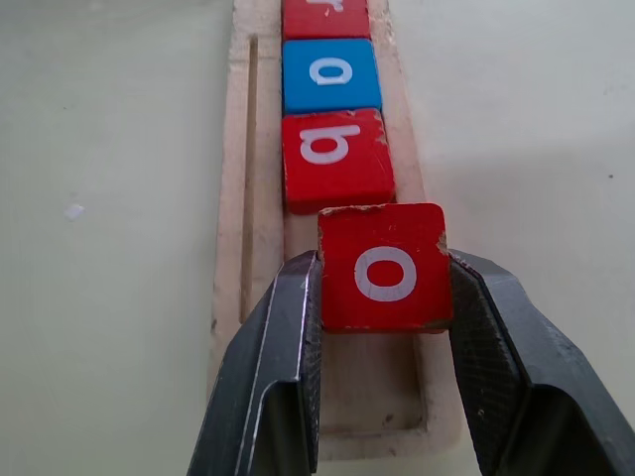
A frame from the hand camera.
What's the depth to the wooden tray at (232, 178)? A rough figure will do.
The depth is 5 in.
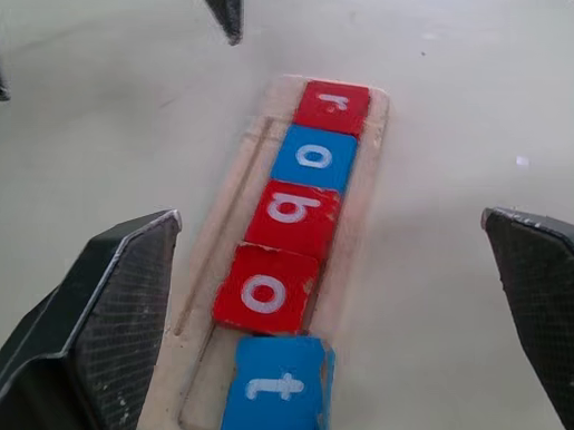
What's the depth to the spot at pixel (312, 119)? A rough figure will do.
The depth is 8 in.
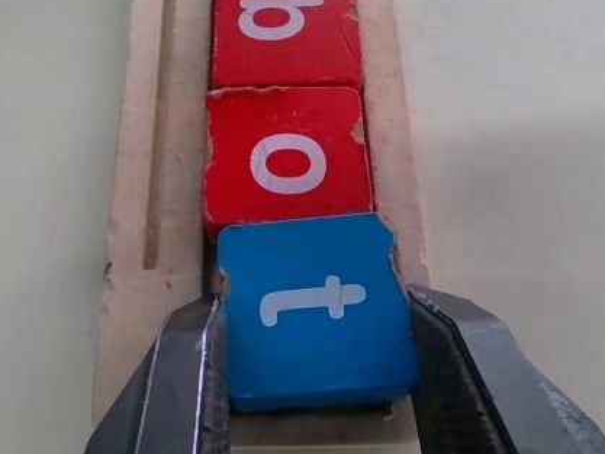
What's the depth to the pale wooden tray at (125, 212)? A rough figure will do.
The depth is 4 in.
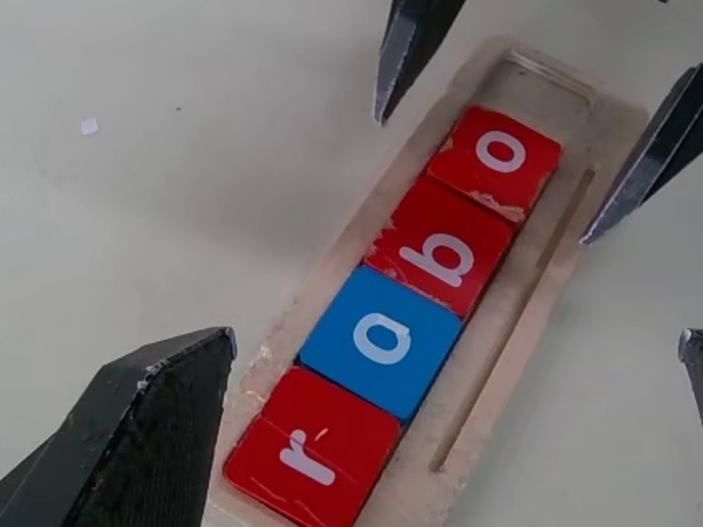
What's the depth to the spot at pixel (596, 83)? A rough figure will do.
The depth is 8 in.
